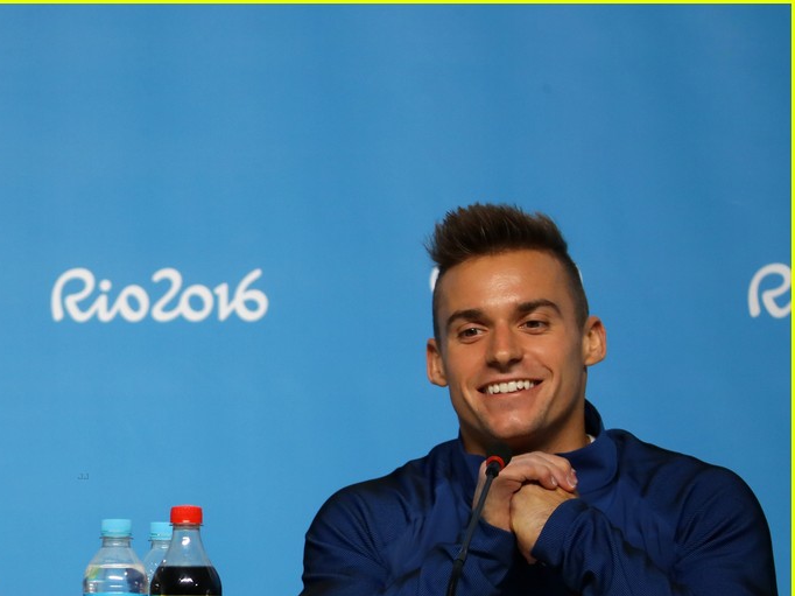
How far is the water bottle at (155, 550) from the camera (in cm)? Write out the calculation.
Endpoints: (163, 521), (151, 580)
Real span ≈ 6.1 cm
Apparent span = √((163 - 151)² + (580 - 521)²) = 60 px
Focal length ≈ 4800 px
Distance = focal length × real span / apparent span = 4800 × 6.1 / 60 = 488.0 cm
